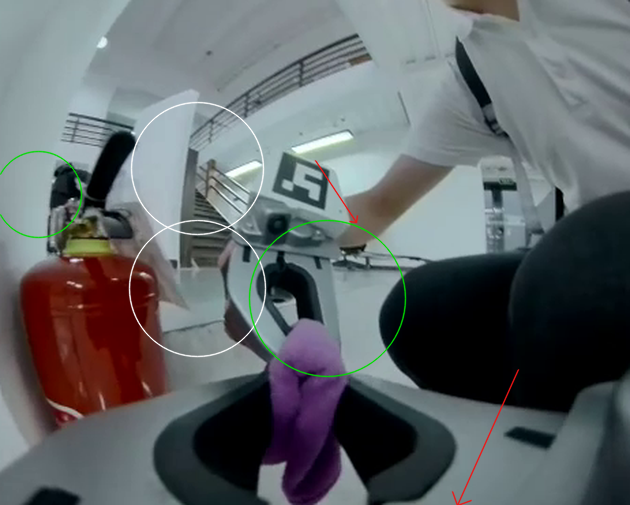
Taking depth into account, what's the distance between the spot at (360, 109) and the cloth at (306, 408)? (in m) 3.77 metres
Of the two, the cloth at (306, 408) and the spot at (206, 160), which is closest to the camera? the cloth at (306, 408)
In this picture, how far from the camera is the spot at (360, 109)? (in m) 2.95 metres
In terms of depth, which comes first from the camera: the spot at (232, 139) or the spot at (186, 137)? the spot at (186, 137)
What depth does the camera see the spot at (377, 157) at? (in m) 3.47 metres
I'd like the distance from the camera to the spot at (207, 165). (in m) 3.82 metres
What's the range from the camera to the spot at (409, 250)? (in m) 3.32 metres
